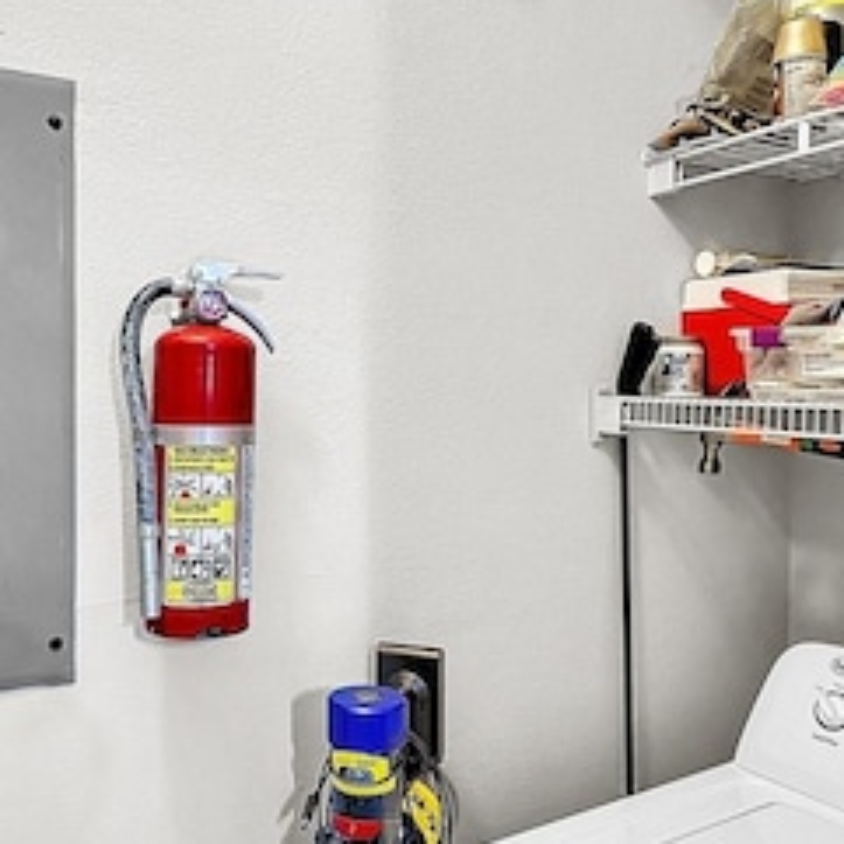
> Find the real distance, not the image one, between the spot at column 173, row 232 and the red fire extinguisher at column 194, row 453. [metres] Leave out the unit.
0.229
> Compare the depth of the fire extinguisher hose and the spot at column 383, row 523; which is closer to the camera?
fire extinguisher hose
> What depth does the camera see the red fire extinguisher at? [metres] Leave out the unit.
1.114
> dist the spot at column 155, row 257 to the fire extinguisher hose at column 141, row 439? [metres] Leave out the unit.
0.183
